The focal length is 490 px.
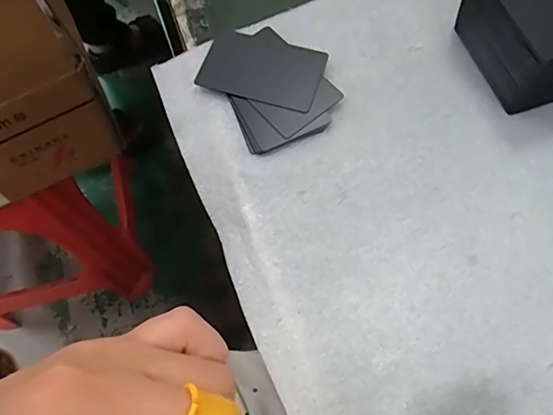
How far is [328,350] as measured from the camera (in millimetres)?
278

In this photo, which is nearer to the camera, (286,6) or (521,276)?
(521,276)

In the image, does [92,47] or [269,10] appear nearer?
[269,10]

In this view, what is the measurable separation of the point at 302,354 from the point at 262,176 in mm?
116

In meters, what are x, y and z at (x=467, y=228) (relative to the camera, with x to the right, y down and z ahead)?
(0.118, 0.013, 0.307)

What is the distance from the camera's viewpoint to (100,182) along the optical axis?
114.6cm

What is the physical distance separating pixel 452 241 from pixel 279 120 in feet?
0.447

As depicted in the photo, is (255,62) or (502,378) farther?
(255,62)

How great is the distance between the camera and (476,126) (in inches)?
13.16

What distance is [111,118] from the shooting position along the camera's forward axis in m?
0.651

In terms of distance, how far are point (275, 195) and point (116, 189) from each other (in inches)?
35.64

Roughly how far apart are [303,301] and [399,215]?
0.269 feet

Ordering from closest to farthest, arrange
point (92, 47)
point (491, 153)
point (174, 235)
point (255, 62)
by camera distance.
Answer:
point (491, 153) < point (255, 62) < point (174, 235) < point (92, 47)

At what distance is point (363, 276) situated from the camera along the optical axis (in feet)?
0.971

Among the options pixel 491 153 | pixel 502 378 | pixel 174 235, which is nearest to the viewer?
pixel 502 378

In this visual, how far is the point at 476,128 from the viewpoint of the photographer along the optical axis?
13.15 inches

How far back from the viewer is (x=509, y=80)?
1.063 ft

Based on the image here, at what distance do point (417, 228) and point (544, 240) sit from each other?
0.246 ft

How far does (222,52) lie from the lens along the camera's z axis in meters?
0.365

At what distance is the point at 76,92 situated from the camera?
0.582 meters

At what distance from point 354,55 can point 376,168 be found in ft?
0.307

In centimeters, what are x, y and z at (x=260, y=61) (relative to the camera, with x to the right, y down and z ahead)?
(-1.2, -10.6, 36.1)

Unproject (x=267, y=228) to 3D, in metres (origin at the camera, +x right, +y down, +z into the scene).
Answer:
(-0.006, 0.014, 0.315)
